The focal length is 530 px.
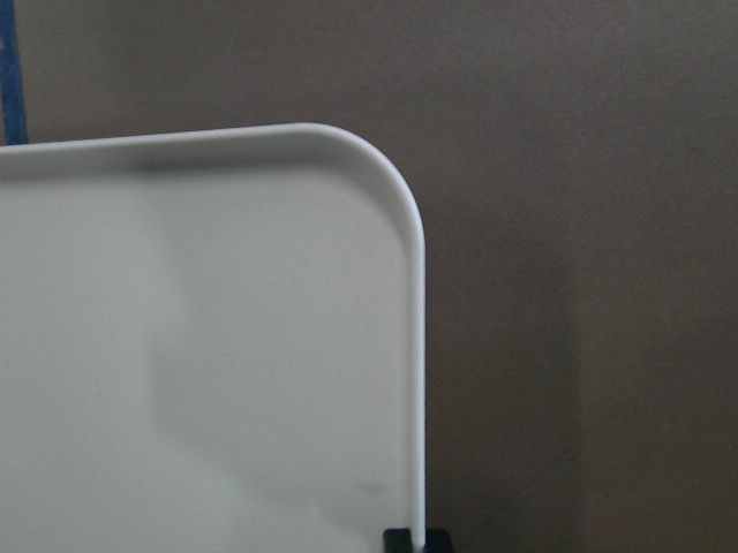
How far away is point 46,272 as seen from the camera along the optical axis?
19.5 cm

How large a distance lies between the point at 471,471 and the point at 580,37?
142 mm

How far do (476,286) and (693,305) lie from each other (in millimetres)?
64

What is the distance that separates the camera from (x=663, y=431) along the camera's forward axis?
0.17 meters

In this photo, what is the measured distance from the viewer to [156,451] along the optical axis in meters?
0.18

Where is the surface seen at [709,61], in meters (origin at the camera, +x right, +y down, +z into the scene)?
(0.099, -0.062, 0.155)

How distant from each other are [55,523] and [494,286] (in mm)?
175

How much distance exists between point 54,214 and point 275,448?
118 millimetres

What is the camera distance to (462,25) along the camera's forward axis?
16.8cm

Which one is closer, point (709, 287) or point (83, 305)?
point (709, 287)

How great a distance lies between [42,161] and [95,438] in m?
0.10

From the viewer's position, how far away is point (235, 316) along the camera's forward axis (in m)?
0.18

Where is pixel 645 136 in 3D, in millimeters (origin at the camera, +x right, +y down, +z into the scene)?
(82, -42, 160)

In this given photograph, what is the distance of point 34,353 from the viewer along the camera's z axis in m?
0.20

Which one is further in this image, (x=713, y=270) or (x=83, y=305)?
(x=83, y=305)

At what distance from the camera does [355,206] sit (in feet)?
0.57

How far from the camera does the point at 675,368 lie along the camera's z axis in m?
0.16

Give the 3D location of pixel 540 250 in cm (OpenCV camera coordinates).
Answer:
(5.4, -0.8, 16.8)

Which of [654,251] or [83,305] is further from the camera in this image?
[83,305]

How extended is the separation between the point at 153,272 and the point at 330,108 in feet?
0.27

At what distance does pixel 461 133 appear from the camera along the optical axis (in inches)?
6.71
